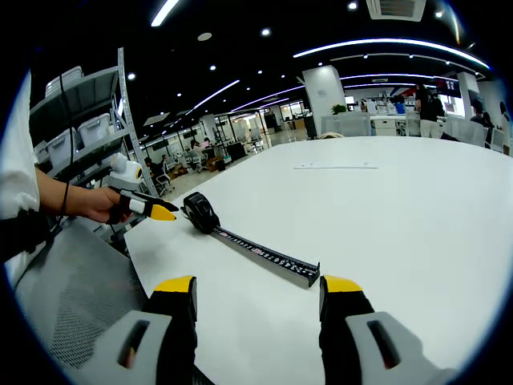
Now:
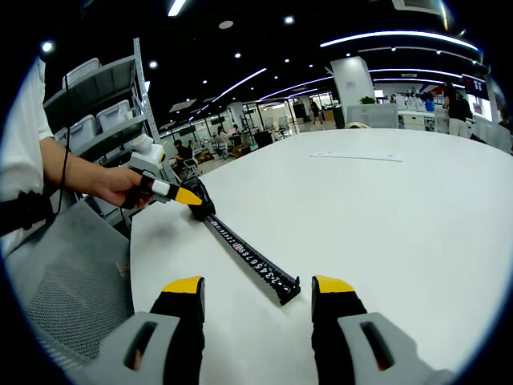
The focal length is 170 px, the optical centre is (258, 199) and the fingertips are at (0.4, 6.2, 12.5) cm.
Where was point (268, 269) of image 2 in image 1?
[290, 263]
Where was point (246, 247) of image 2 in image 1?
[264, 250]
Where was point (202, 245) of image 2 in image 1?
[217, 254]
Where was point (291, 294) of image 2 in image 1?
[315, 278]
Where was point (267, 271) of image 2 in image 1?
[290, 265]
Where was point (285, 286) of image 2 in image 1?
[309, 272]
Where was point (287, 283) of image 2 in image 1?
[310, 269]
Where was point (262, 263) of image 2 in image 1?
[284, 260]
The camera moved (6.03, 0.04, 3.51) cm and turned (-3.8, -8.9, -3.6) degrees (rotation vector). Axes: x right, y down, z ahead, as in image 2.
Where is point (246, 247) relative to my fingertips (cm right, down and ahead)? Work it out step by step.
Same point in image 1: (264, 250)
Lens distortion: small
With the camera's turn undone = (264, 250) rotated by (3.8, 8.9, 3.6) degrees = (288, 240)
Shift in x = 288 − 246 = 42 px
Pixels from centre = 288 − 258 = 30 px
Depth = (focal length × move right − pixels from centre × move ahead) / shift = (170 × 6.03 − 30 × 3.51) / 42 = (1025.1 − 105.3) / 42 = 919.8 / 42 = 21.9 cm
Right of the camera ≈ -1.6 cm
Down from the camera ≈ 6.4 cm
From the fingertips = (right, down, depth) − fingertips = (-1.6, 6.4, 21.9) − (0.4, 6.2, 12.5) = (-2.0, 0.2, 9.4) cm
Would closing now pinch that exact spot? no
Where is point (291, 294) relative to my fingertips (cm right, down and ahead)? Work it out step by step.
Same point in image 1: (315, 278)
Lens distortion: too large to triangulate
Depth ≈ 13.4 cm
Right of the camera ≈ 2.9 cm
Down from the camera ≈ 8.5 cm
From the fingertips = (right, down, depth) − fingertips = (2.9, 8.5, 13.4) − (0.4, 6.2, 12.5) = (2.5, 2.3, 0.9) cm
Would closing now pinch that exact spot? no
